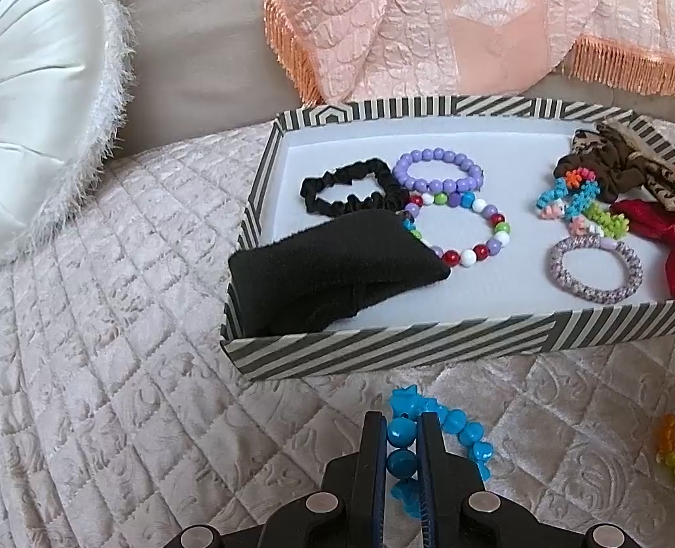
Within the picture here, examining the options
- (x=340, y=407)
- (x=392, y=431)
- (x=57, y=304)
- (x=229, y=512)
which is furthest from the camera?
(x=57, y=304)

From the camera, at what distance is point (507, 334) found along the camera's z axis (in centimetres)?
16.1

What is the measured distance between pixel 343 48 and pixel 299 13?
2.29 inches

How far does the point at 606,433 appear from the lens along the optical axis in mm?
144

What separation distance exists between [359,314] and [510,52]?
0.32m

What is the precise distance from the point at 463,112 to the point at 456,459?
301 millimetres

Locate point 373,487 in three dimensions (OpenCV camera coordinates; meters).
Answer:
(0.007, 0.048, 0.082)

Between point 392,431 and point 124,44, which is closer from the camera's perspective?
point 392,431

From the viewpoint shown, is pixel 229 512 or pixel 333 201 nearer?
pixel 229 512

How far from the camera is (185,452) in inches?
6.88

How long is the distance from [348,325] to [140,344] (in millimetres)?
133

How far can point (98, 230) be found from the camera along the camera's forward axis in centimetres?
32.8

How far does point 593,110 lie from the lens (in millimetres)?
294

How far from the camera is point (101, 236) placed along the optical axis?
319 mm

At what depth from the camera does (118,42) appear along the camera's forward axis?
309mm

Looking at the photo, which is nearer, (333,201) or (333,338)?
(333,338)

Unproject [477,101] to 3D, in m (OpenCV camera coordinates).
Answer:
(0.111, -0.150, 0.305)

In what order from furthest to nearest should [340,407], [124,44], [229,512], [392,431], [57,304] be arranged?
1. [124,44]
2. [57,304]
3. [340,407]
4. [229,512]
5. [392,431]

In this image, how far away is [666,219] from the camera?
20.7 centimetres

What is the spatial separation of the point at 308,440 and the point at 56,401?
0.18m

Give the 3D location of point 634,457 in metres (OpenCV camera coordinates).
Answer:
(0.133, 0.080, 0.132)

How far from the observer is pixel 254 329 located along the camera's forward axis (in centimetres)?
17.1

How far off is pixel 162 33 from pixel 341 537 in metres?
0.50
